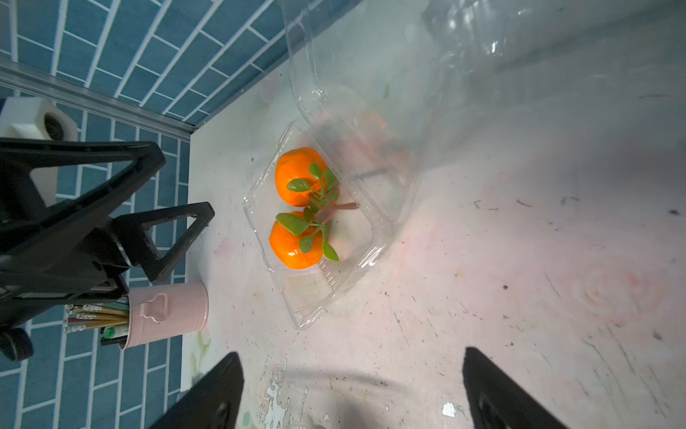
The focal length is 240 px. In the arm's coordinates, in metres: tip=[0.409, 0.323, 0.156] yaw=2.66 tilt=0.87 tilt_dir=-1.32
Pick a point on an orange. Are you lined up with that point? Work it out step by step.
Orange: pixel (294, 163)
Going straight down, the gripper lands at: (451, 306)
Offset right in the image ~ -0.129 m
Offset up in the image ~ 0.126 m
Image right, in the arm's axes = (cos(yaw), sin(yaw)) = (cos(2.66), sin(2.66)) = (-0.886, 0.463)
Image up, in the arm's axes = (-sin(yaw), cos(yaw)) = (-0.463, -0.886)
Move = offset right * image right + offset up * image up = -0.129 * (-0.886, 0.463) + 0.126 * (-0.463, -0.886) = (0.056, -0.171) m
New position = tip + move = (0.409, 0.323) + (0.056, -0.171) = (0.465, 0.152) m
Length of the move = sqrt(0.056**2 + (-0.171)**2) = 0.180 m
Lined up (within 0.02 m)? 0.180 >= 0.02, so no
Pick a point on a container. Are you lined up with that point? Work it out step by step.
Container: pixel (365, 94)
Going straight down, the gripper lands at: (451, 306)
Offset right in the image ~ -0.082 m
Offset up in the image ~ 0.213 m
Image right, in the arm's axes = (cos(yaw), sin(yaw)) = (cos(2.66), sin(2.66)) = (-0.886, 0.463)
Image up, in the arm's axes = (-sin(yaw), cos(yaw)) = (-0.463, -0.886)
Move = offset right * image right + offset up * image up = -0.082 * (-0.886, 0.463) + 0.213 * (-0.463, -0.886) = (-0.026, -0.227) m
New position = tip + move = (0.409, 0.323) + (-0.026, -0.227) = (0.383, 0.096) m
Length of the move = sqrt((-0.026)**2 + (-0.227)**2) = 0.228 m
Lined up (within 0.02 m)? 0.228 >= 0.02, so no
